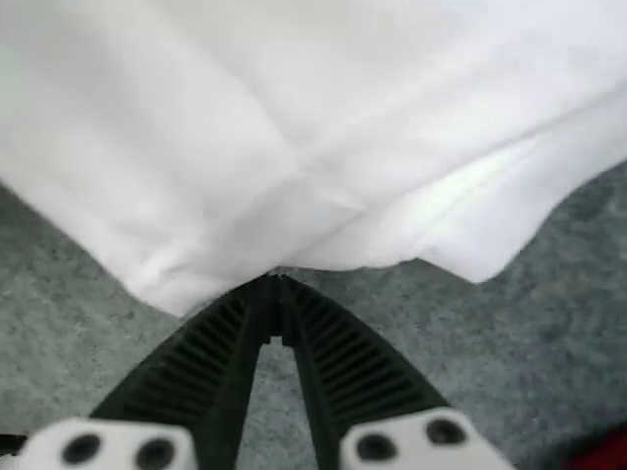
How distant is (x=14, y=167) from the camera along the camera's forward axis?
11.7 centimetres

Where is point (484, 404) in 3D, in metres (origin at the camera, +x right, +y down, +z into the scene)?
(0.061, 0.060, 0.162)

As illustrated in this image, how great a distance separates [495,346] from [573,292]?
1.15 inches

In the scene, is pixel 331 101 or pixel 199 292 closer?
pixel 331 101

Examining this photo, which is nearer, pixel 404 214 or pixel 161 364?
pixel 161 364

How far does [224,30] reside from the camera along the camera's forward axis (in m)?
0.101

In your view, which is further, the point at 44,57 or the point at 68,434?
the point at 44,57

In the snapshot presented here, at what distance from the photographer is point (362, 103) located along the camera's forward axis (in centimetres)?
10.5

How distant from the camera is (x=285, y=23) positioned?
100mm

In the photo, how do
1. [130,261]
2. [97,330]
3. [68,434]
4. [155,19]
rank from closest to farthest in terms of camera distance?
[68,434]
[155,19]
[130,261]
[97,330]

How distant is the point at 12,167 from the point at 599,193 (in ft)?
0.498

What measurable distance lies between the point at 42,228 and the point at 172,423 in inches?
3.33

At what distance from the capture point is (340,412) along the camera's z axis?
0.086 metres

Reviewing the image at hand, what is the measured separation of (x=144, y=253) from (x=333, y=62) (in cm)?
7.3

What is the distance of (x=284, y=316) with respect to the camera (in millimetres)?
123

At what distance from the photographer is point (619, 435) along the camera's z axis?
0.164 metres

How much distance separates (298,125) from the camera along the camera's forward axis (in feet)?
0.351

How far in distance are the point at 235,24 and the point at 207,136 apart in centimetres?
2.7

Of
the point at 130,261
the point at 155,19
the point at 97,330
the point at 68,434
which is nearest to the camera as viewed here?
the point at 68,434

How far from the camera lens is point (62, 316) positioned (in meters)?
0.153

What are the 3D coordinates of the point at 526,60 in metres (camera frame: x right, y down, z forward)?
(0.046, -0.038, 0.098)

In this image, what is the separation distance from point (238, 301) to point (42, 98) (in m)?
0.070

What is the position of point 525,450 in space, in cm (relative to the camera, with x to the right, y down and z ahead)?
(8.1, 8.3, 17.5)
